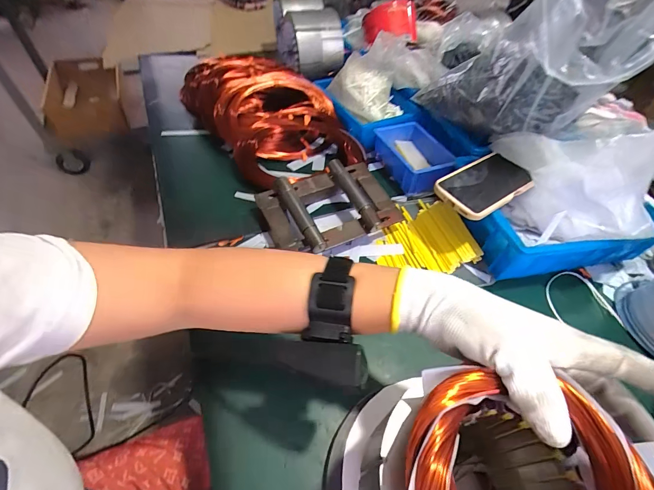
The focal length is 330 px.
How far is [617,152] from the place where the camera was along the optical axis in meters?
0.382

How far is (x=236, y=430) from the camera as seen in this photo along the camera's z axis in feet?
1.133

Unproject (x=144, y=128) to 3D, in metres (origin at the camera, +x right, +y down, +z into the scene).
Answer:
(-0.906, -0.578, 1.622)

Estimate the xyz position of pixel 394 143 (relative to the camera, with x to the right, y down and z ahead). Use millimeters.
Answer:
(131, -198, 635)

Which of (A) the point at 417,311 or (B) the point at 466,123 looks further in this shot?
(B) the point at 466,123

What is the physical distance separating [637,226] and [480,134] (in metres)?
0.249

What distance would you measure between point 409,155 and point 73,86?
6.891 ft

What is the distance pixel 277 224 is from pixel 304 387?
243mm

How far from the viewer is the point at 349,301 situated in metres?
0.253

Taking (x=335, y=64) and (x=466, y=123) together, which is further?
(x=335, y=64)

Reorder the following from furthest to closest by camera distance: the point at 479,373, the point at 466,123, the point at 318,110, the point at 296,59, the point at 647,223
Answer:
the point at 296,59 → the point at 318,110 → the point at 466,123 → the point at 647,223 → the point at 479,373

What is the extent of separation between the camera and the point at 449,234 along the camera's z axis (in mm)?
555

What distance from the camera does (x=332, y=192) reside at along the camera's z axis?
54.5 cm

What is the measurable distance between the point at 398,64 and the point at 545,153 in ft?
1.226

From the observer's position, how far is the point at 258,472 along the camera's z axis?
32.5 cm

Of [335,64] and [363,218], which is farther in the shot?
[335,64]

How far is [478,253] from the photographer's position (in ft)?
1.652

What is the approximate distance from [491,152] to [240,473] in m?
0.551

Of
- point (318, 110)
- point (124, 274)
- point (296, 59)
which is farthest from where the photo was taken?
point (296, 59)

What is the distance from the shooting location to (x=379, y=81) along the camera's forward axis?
0.645 meters

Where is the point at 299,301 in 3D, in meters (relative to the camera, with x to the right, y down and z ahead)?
(-0.023, 0.046, 0.266)

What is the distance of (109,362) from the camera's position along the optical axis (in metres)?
1.105

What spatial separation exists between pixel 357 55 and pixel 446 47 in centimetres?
22.4
